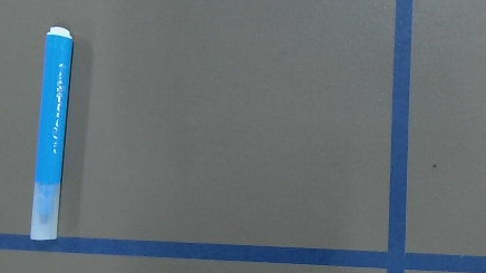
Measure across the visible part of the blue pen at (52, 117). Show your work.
Actual size ≈ 13.4 cm
Edges: (42, 238), (60, 26)
Size in pixels = sqrt((60 - 42)^2 + (238 - 26)^2) = 213 px
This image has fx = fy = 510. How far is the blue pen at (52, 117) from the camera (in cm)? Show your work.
Depth = focal length * actual size / size in pixels = 510 * 13.4 / 213 = 32.1 cm
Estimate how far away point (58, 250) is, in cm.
32.8
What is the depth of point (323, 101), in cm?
31.6
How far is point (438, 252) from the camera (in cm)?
30.5
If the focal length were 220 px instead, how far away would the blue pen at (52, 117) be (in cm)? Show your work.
Depth = focal length * actual size / size in pixels = 220 * 13.4 / 213 = 13.8 cm
